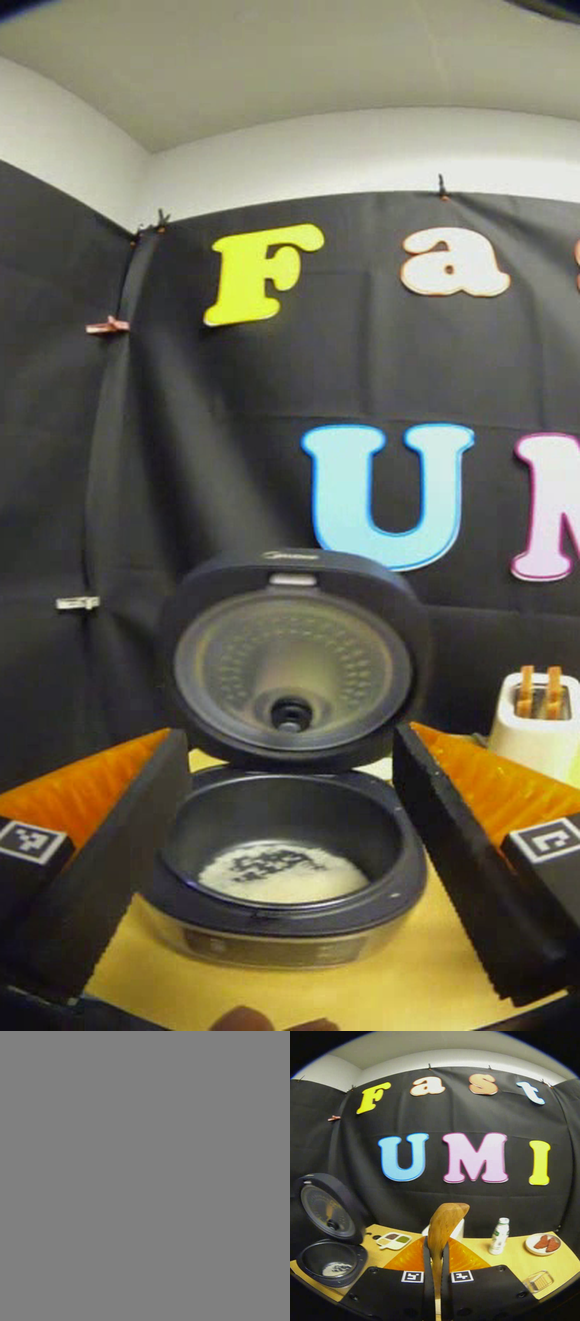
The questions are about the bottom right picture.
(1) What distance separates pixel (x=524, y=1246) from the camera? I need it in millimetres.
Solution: That's 420 millimetres.
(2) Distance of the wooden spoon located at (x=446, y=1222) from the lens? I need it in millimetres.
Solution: The camera is 104 millimetres from the wooden spoon located at (x=446, y=1222).
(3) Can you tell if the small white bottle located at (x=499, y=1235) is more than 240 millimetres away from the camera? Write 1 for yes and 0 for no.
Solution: 1
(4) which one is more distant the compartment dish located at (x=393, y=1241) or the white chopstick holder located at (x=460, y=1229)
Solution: The compartment dish, I'd say.
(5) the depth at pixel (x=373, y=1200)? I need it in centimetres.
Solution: Maybe 74.1 centimetres.
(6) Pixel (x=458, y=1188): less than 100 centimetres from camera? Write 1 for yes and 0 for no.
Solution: 1
